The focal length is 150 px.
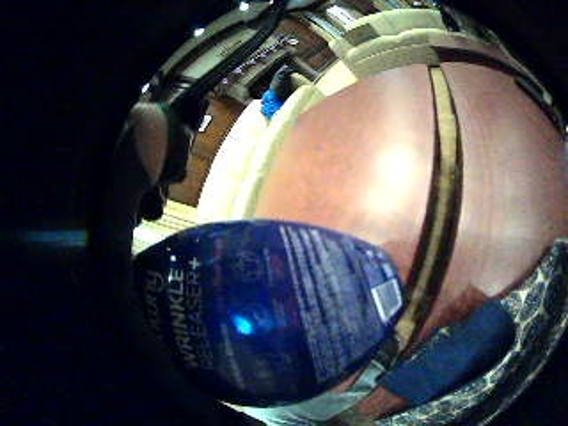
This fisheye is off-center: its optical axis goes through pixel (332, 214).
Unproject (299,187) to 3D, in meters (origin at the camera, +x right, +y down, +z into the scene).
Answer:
(-0.078, -0.063, 0.326)

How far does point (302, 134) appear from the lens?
430mm

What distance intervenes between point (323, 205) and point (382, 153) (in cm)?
12.9

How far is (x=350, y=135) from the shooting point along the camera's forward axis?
264mm

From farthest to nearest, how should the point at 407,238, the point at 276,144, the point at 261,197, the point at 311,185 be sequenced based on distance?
the point at 276,144, the point at 261,197, the point at 311,185, the point at 407,238

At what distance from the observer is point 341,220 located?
0.214 metres

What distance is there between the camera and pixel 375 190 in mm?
192

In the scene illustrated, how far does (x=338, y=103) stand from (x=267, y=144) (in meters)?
0.474

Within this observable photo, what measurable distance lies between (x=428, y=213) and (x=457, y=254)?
0.057m

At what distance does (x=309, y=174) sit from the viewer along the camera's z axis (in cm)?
31.2

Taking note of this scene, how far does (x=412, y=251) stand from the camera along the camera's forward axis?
138mm

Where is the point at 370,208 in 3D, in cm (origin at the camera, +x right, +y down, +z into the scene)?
(4.9, -0.8, 18.9)

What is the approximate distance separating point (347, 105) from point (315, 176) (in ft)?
0.744

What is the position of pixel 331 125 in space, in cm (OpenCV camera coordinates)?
(-0.5, -23.1, 32.9)

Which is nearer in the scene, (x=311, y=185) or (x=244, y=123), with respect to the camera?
(x=311, y=185)

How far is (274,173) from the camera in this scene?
47.7 centimetres

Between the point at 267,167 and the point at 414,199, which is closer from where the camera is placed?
the point at 414,199

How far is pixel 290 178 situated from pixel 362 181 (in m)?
0.232

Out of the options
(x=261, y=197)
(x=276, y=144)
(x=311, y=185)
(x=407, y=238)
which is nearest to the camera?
(x=407, y=238)

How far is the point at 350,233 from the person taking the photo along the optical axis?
19.8 centimetres

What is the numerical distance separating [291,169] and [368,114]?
0.244 metres

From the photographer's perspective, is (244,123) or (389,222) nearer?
(389,222)

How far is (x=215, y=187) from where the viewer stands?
2.424ft
